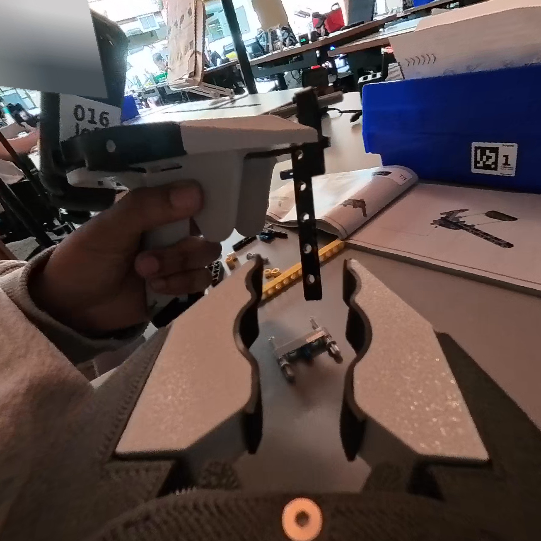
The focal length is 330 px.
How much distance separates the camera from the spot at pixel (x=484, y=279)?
21.4 cm.
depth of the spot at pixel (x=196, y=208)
18.0 cm.
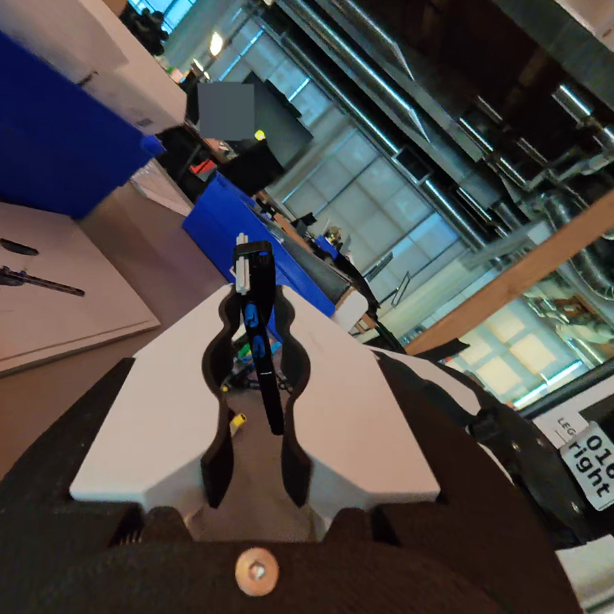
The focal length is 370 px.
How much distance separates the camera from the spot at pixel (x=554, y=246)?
278.6 cm.
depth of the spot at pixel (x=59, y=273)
23.3 cm.
